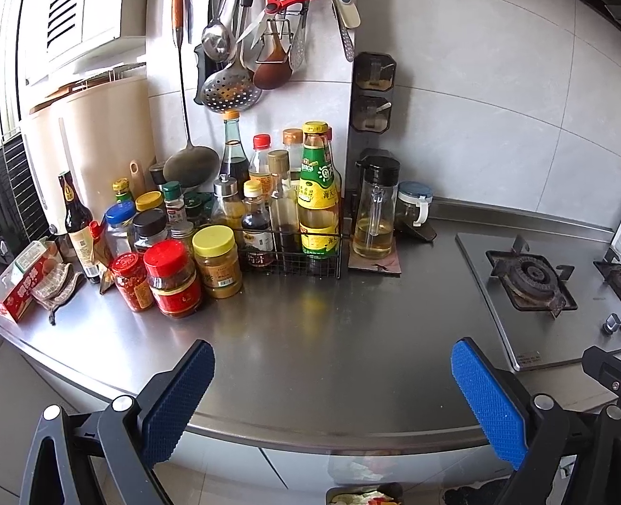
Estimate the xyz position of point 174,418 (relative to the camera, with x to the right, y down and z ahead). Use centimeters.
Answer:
(-4.3, 5.1, 7.3)

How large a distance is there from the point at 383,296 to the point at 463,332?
0.154 m

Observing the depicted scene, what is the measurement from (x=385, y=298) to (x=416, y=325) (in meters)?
0.076

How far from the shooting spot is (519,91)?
51.1 cm

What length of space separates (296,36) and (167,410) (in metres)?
0.542

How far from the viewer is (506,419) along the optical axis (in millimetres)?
60

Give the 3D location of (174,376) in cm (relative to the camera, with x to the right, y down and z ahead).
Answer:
(-4.4, 3.9, 8.1)

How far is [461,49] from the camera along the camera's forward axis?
1.600ft

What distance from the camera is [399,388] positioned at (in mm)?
350

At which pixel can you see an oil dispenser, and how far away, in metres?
(375, 210), 0.515 metres

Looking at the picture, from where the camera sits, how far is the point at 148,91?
0.510 meters

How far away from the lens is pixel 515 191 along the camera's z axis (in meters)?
0.672

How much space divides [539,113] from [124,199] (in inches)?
39.80

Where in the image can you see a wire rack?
[287, 248]

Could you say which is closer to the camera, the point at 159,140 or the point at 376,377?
the point at 376,377

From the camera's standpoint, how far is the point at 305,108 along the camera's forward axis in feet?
1.700

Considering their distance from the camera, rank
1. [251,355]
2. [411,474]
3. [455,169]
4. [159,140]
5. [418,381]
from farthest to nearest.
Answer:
[455,169] > [159,140] > [411,474] > [251,355] > [418,381]

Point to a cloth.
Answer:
(54, 286)

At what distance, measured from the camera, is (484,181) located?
0.675 m
